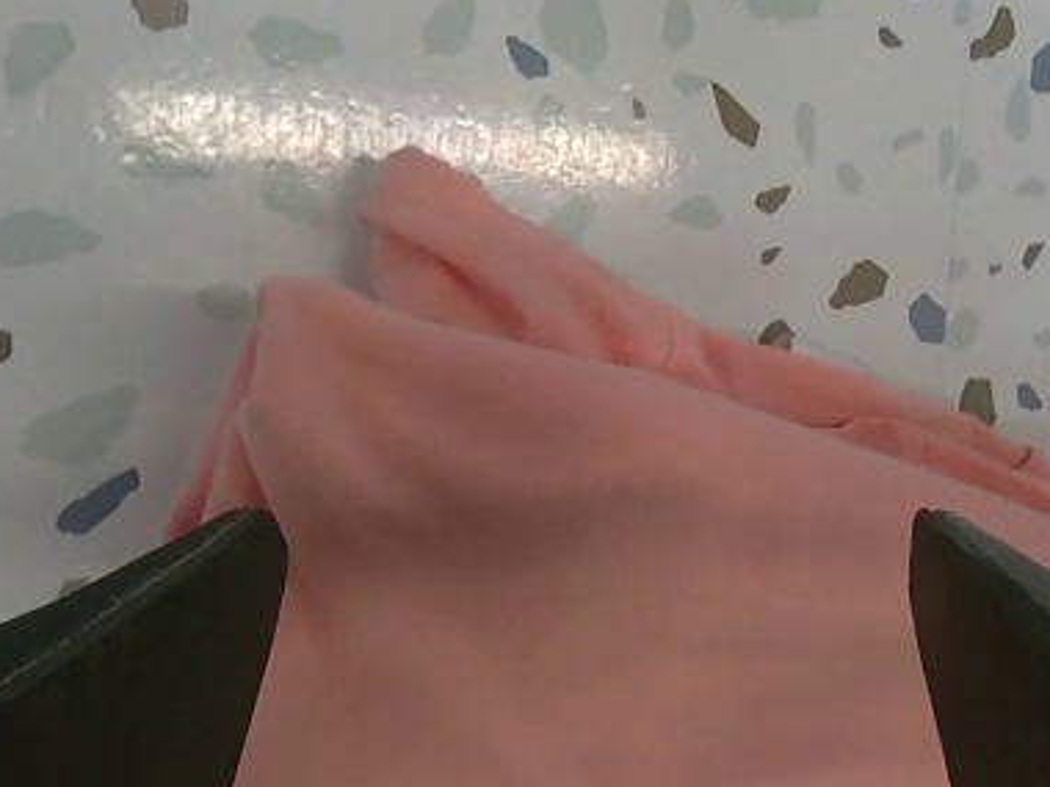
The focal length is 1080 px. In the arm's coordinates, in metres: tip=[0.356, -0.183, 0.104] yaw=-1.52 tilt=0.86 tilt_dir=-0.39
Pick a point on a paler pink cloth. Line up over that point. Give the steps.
Paler pink cloth: at (592, 746)
Where the gripper would land: (438, 449)
Offset right in the image ≈ 0.037 m
Offset up in the image ≈ -0.072 m
Image right, in the arm's axes = (cos(yaw), sin(yaw)) = (cos(-1.52), sin(-1.52)) = (0.051, -0.999)
Image up, in the arm's axes = (-sin(yaw), cos(yaw)) = (0.999, 0.051)
Move = offset right * image right + offset up * image up = 0.037 * (0.051, -0.999) + (-0.072) * (0.999, 0.051) = (-0.070, -0.041) m
New position = tip + move = (0.356, -0.183) + (-0.070, -0.041) = (0.286, -0.224) m
Distance to move = sqrt((-0.070)^2 + (-0.041)^2) = 0.081 m
Already lined up (within 0.02 m)? 0.081 >= 0.02, so no
